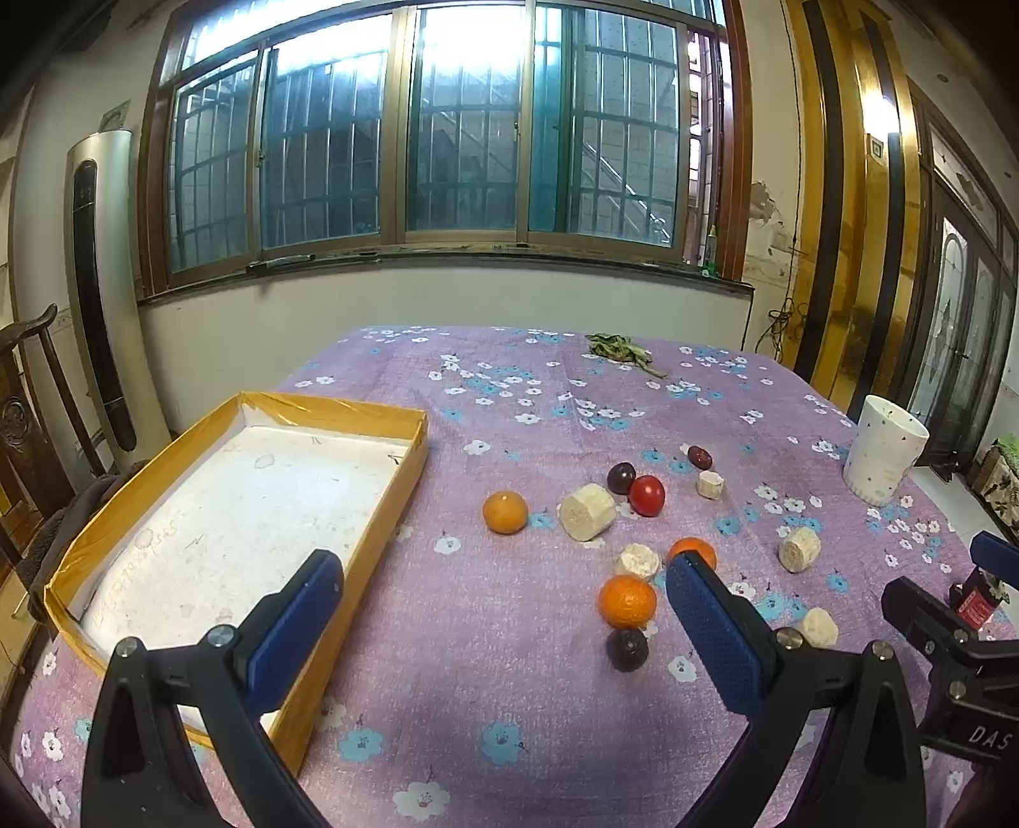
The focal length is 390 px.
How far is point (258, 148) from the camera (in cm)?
103.2
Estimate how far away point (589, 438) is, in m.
0.399
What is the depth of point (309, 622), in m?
0.083
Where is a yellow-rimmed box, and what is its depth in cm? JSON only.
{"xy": [274, 478], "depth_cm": 30.9}
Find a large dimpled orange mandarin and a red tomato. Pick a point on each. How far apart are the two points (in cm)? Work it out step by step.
Large dimpled orange mandarin: pixel (504, 513), depth ≈ 27.1 cm
Red tomato: pixel (645, 495), depth ≈ 28.9 cm
Offset across the image ≈ 11.1 cm
Depth offset = 28.9 − 27.1 = 1.8 cm
Straight-line distance = √(offset across the image² + depth offset²) = √(11.1² + 1.8²) = 11.2 cm
